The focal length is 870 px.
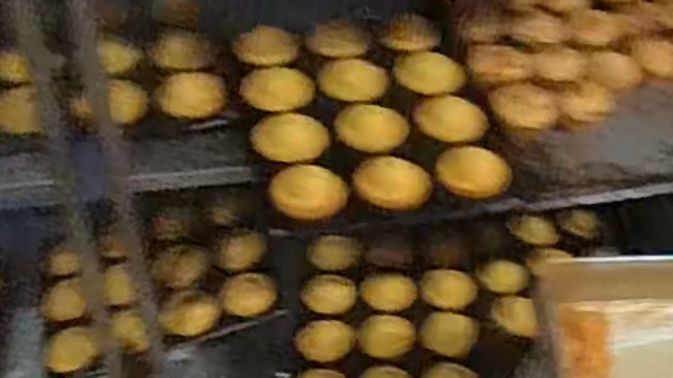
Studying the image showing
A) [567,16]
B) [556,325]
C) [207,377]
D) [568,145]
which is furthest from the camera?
[207,377]

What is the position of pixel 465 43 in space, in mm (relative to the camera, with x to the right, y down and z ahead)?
(147, -167, 1000)

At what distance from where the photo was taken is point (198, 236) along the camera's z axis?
4.112ft

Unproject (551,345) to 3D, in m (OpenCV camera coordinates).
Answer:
(0.197, 0.143, 0.789)

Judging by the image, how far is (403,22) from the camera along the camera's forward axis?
40.52 inches

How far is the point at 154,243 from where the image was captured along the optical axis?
1254 millimetres

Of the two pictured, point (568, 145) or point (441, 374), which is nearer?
point (568, 145)

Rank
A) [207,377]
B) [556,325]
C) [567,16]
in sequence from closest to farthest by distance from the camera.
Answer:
[556,325] → [567,16] → [207,377]

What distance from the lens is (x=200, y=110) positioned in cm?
93.1

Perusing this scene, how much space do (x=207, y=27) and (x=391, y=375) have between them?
0.50 meters

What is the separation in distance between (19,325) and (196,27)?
0.55 m

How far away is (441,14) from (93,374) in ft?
2.13

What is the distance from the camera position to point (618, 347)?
2.757ft

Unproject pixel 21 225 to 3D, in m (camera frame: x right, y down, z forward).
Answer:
(-0.453, 0.052, 1.270)

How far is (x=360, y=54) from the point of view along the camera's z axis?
3.241 feet

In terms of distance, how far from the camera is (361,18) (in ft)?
3.38

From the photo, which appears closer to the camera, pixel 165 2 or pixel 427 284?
pixel 165 2

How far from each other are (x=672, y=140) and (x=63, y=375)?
0.82 m

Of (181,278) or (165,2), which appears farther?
(181,278)

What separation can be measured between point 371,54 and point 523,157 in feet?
0.68

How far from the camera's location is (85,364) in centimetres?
116.4

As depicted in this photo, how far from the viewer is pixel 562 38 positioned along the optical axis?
100.7 cm

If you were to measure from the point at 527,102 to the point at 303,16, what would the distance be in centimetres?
28.0
